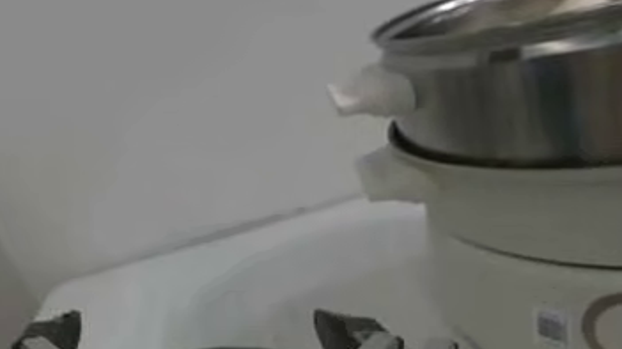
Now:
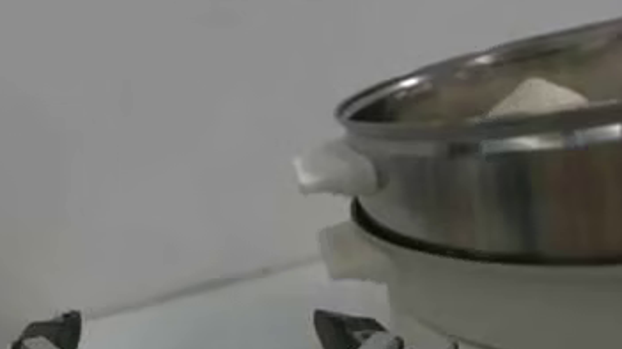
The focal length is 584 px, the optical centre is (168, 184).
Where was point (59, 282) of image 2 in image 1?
[98, 227]
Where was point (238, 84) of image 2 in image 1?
[269, 22]
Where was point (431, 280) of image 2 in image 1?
[471, 194]
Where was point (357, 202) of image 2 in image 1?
[394, 127]
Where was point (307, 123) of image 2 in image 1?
[340, 58]
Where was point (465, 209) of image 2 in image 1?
[505, 118]
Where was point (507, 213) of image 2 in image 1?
[549, 118]
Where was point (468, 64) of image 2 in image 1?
out of view
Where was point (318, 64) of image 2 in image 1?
out of view
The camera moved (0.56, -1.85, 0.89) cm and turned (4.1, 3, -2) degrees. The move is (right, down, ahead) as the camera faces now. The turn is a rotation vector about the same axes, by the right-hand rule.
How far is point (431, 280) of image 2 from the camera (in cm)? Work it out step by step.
In image 1: (471, 194)
Lens distortion: small
With the camera's turn undone = (471, 194) rotated by (-4.1, -3, 2) degrees = (433, 245)
Shift in y = 245 − 280 = -35 px
Pixels from centre = 245 − 184 = 61 px
Depth = (focal length × move down − pixels from centre × move ahead) ÷ shift = (584 × (-1.85) − 61 × 0.89) ÷ (-35) = (-1080.4 − 54.29) ÷ (-35) = -1134.69 ÷ (-35) = 32.4 cm
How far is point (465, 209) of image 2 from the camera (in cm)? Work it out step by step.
In image 1: (505, 118)
Lens distortion: small
With the camera's turn undone = (505, 118) rotated by (-4.1, -3, 2) degrees = (465, 172)
Shift in y = 172 − 209 = -37 px
Pixels from centre = 172 − 184 = -12 px
Depth = (focal length × move down − pixels from centre × move ahead) ÷ shift = (584 × (-1.85) − (-12) × 0.89) ÷ (-37) = (-1080.4 − (-10.68)) ÷ (-37) = -1069.72 ÷ (-37) = 28.9 cm
